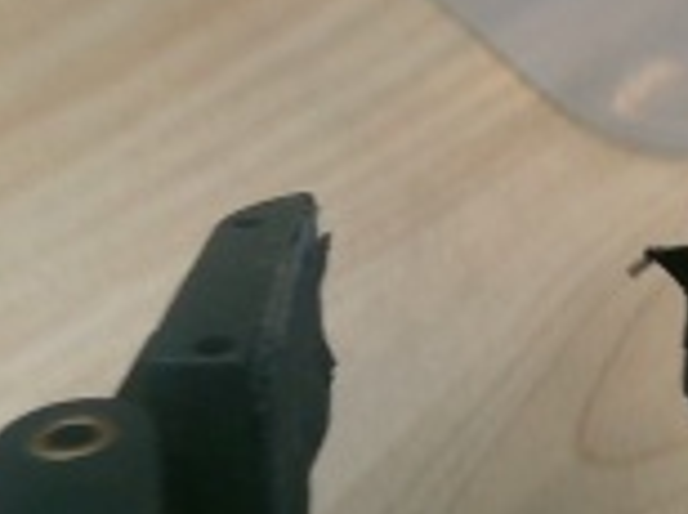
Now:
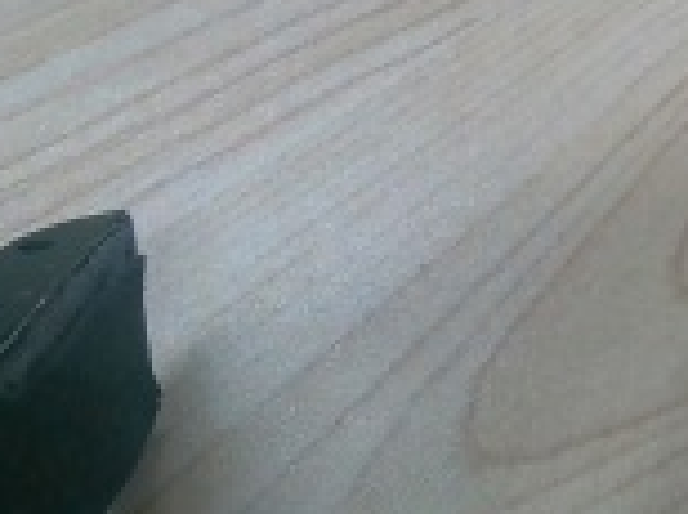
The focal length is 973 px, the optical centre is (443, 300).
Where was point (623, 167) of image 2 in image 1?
[537, 359]
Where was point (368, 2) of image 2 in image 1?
[339, 236]
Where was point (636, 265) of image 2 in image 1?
[548, 438]
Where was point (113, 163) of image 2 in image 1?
hidden
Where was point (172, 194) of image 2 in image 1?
hidden
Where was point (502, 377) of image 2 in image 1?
out of view
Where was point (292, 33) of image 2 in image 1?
hidden
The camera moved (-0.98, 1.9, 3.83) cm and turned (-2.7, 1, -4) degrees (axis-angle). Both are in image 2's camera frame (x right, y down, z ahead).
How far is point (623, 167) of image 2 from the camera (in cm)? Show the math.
In image 1: (537, 359)
Lens distortion: small
Without the rotation = (537, 359) rotated by (2.7, -1, 4) degrees = (517, 319)
Disparity in y = 319 − 167 = 152 px
Pixels from centre = 319 − 300 = 19 px
Depth = (focal length × move down − pixels from centre × move ahead) ÷ disparity = (973 × 1.9 − 19 × 3.83) ÷ 152 = (1848.7 − 72.77) ÷ 152 = 1775.93 ÷ 152 = 11.7 cm
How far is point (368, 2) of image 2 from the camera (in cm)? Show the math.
In image 1: (339, 236)
Lens distortion: small
Without the rotation = (339, 236) rotated by (2.7, -1, 4) degrees = (328, 182)
Disparity in y = 182 − 2 = 180 px
Pixels from centre = 182 − 300 = -118 px
Depth = (focal length × move down − pixels from centre × move ahead) ÷ disparity = (973 × 1.9 − (-118) × 3.83) ÷ 180 = (1848.7 − (-451.94)) ÷ 180 = 2300.64 ÷ 180 = 12.8 cm
